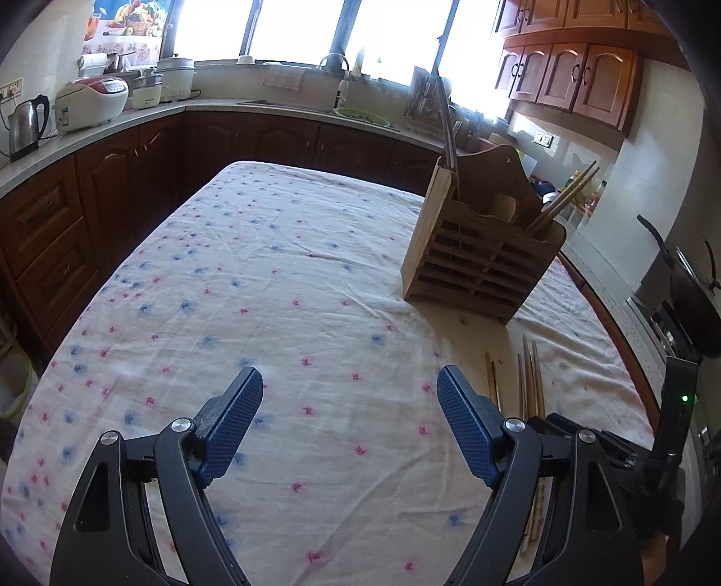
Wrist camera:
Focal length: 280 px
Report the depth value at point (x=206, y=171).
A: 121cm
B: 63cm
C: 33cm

A

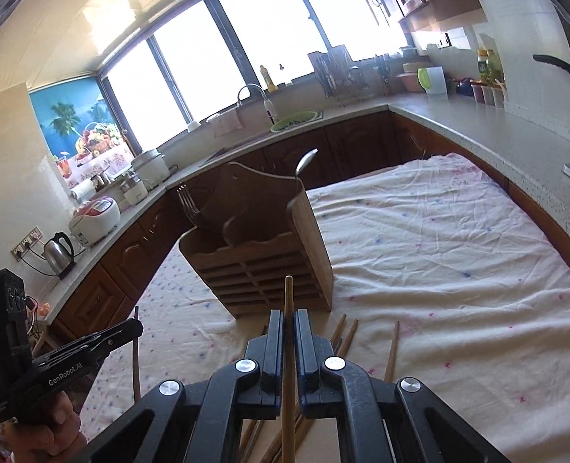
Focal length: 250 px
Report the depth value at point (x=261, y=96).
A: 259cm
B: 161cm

B

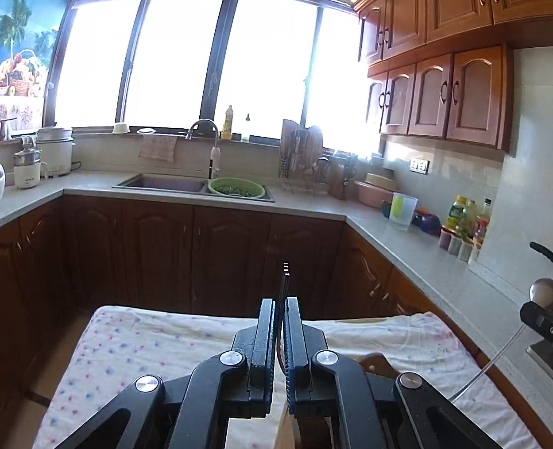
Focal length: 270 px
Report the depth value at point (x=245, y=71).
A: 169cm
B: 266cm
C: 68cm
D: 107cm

A

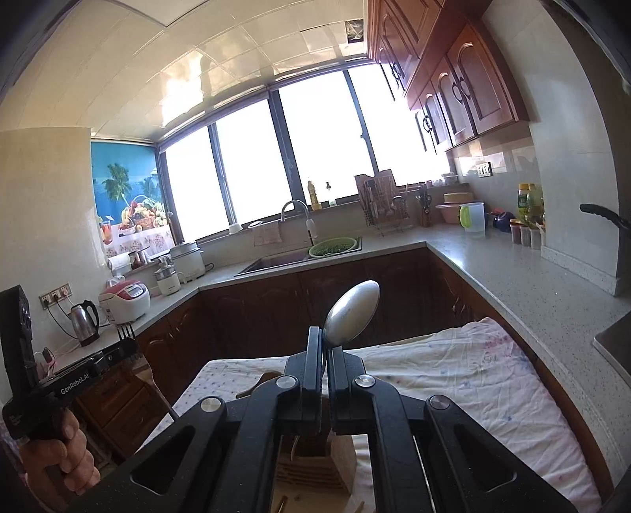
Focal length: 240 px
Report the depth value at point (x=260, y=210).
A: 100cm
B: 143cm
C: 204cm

C

